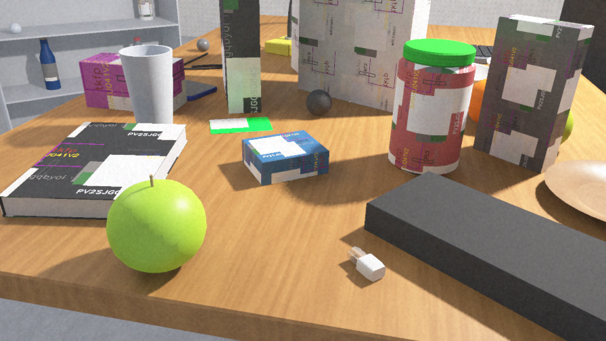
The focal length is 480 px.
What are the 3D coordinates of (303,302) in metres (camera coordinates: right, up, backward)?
(0.000, -0.100, -0.363)

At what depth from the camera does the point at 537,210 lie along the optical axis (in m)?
0.492

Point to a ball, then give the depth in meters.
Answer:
[318, 102], 0.700 meters

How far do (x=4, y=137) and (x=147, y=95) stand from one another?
0.201 meters

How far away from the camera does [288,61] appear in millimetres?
1021

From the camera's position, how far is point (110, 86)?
28.07 inches

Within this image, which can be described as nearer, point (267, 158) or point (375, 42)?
point (267, 158)

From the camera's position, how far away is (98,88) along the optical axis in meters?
0.719

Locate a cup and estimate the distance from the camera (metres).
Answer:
(149, 82), 0.601 metres

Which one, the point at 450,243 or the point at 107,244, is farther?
the point at 107,244

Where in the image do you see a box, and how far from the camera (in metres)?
(285,157), 0.524 metres

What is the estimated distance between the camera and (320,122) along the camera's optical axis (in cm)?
70.3

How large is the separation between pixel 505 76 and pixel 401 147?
155 millimetres

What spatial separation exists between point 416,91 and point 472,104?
206mm

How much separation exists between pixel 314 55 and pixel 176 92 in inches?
9.24

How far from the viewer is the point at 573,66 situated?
1.688 ft

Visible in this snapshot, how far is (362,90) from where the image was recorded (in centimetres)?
76.4

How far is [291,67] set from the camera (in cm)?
97.2

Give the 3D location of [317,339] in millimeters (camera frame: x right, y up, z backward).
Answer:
(11, -123, -347)

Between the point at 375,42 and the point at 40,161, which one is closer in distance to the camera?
the point at 40,161
